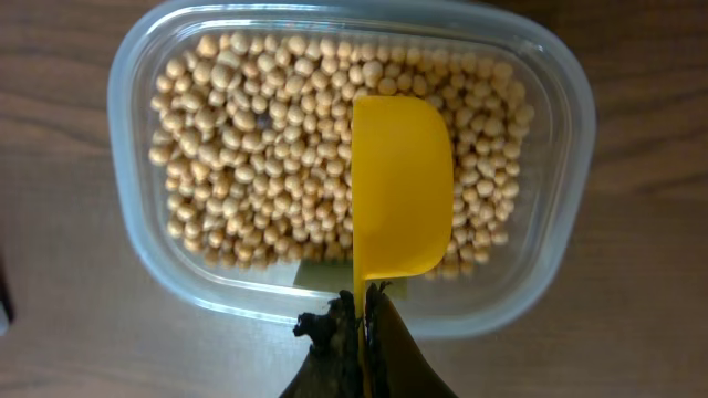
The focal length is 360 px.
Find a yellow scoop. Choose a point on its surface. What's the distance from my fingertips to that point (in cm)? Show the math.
Where the fingertips would meet: pixel (349, 329), depth ≈ 9.5 cm
Yellow scoop: pixel (402, 153), depth ≈ 10.3 cm
Forward = object depth - fingertip depth = 10.3 - 9.5 = 0.8 cm
Right of the fingertips ≈ 1.5 cm
Down from the fingertips ≈ -4.8 cm
Total distance = √(forward² + right² + down²) = √(0.8² + 1.5² + (-4.8)²) = 5.1 cm
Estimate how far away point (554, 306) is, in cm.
21.5
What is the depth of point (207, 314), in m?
0.237
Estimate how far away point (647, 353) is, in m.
0.220
